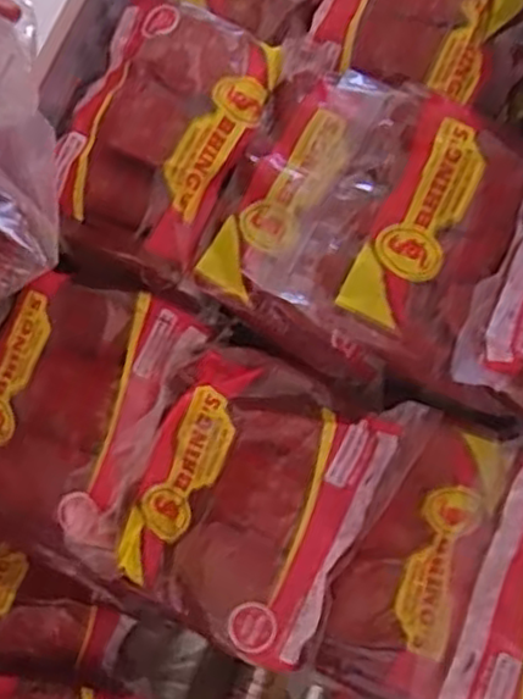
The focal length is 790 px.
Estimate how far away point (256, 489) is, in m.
0.353
